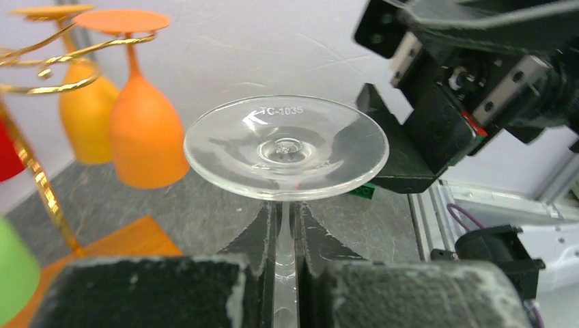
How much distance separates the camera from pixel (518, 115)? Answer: About 158 millimeters
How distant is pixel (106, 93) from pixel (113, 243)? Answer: About 232 millimeters
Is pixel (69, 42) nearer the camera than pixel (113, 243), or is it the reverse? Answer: Pixel (69, 42)
